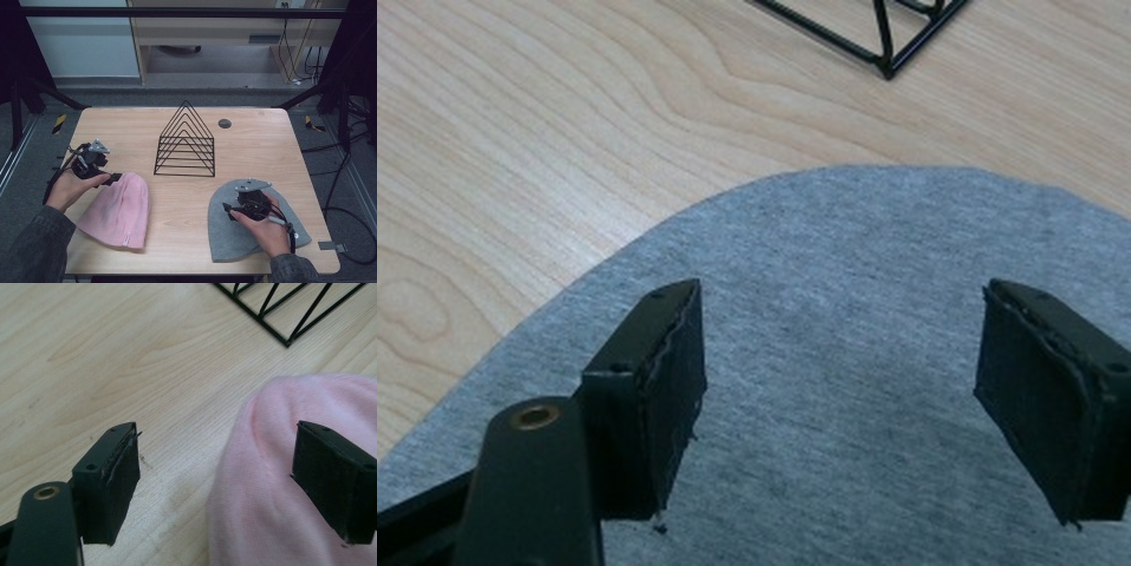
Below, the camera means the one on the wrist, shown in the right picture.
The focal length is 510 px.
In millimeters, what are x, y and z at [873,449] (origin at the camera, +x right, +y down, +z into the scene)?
(28, 39, 118)

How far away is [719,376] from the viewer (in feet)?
0.42

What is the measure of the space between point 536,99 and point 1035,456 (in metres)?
0.18

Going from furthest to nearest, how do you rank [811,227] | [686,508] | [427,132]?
[427,132] > [811,227] > [686,508]

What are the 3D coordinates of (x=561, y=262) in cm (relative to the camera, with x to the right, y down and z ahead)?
(-5.4, -0.6, 15.0)

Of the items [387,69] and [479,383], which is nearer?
[479,383]

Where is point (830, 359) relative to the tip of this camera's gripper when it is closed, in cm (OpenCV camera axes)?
(0.0, 1.1, 1.6)

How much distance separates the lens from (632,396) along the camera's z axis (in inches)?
2.65

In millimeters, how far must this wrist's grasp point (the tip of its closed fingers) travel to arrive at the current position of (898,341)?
26

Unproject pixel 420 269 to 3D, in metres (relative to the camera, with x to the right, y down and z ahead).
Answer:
(-0.093, -0.004, 0.152)

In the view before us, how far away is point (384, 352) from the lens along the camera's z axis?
141 mm

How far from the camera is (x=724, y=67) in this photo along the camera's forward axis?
0.18 m

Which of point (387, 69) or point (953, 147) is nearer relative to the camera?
point (953, 147)

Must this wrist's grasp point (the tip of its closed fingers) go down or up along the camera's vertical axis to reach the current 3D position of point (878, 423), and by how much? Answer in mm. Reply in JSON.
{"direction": "down", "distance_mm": 25}

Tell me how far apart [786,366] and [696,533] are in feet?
0.14

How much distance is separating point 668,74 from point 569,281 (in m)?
0.08

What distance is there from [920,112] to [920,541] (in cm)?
13.0

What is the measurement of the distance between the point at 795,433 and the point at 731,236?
0.06 meters

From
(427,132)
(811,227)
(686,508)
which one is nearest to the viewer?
(686,508)

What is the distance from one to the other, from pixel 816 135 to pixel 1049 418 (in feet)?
0.38

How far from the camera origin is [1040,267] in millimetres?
136

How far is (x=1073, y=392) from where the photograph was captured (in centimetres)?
6.7

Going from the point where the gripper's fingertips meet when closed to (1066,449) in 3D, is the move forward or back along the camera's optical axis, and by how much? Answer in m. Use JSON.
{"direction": "back", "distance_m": 0.042}

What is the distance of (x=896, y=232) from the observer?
14.2cm

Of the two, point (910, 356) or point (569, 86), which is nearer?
point (910, 356)

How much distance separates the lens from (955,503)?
0.11m

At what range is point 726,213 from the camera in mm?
146
